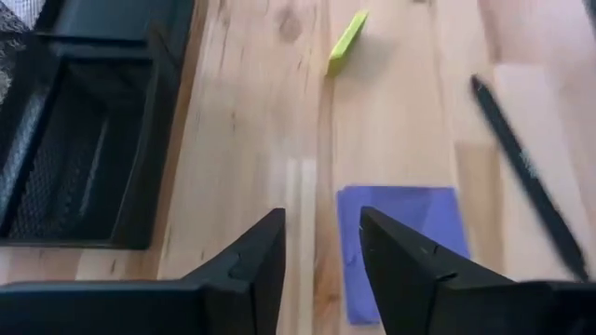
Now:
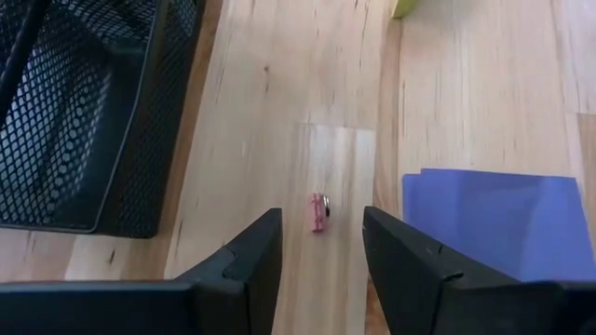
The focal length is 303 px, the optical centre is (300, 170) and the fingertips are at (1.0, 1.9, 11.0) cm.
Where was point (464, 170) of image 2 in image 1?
[377, 186]
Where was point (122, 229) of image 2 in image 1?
[127, 241]
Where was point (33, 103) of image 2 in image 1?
[50, 149]
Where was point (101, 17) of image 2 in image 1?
[103, 78]
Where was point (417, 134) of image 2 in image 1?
[346, 161]
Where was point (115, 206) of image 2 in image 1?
[125, 222]
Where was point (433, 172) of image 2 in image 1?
[356, 188]
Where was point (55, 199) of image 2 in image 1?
[63, 224]
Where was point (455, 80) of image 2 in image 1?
[372, 120]
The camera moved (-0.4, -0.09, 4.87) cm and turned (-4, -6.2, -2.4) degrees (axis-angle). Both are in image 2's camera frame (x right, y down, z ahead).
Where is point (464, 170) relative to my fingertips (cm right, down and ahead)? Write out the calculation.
Same point in image 1: (377, 186)
Lens distortion: small
Without the rotation = (377, 186) rotated by (4, 6.2, 2.4) degrees = (413, 169)
Shift in x = 413 - 464 = -51 px
Pixels from centre = 413 - 300 = 113 px
Depth = (focal length · move right - pixels from centre · move ahead) / shift = (303 · (-0.4) - 113 · 4.87) / (-51) = (-121.2 - 550.31) / (-51) = -671.51 / (-51) = 13.2 cm
Right of the camera = (x - centre x) · depth / focal length = (464 - 300) · 13.2 / 303 = 7.1 cm
Down from the camera = (y - centre y) · depth / focal length = (170 - 170) · 13.2 / 303 = 0.0 cm
Offset = (right, down, depth) - fingertips = (7.1, 0.0, 13.2) - (1.0, 1.9, 11.0) = (6.1, -1.9, 2.2) cm
Between the fingers? no
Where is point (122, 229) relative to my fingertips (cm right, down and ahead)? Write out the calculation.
Same point in image 1: (127, 241)
Lens distortion: small
Without the rotation = (127, 241) rotated by (4, 6.2, 2.4) degrees = (168, 210)
Shift in x = 168 - 122 = 46 px
Pixels from centre = 168 - 300 = -132 px
Depth = (focal length · move right - pixels from centre · move ahead) / shift = (303 · (-0.4) - (-132) · 4.87) / 46 = (-121.2 - (-642.84)) / 46 = 521.64 / 46 = 11.3 cm
Right of the camera = (x - centre x) · depth / focal length = (122 - 300) · 11.3 / 303 = -6.6 cm
Down from the camera = (y - centre y) · depth / focal length = (229 - 170) · 11.3 / 303 = 2.2 cm
Offset = (right, down, depth) - fingertips = (-6.6, 2.2, 11.3) - (1.0, 1.9, 11.0) = (-7.6, 0.3, 0.3) cm
Between the fingers? no
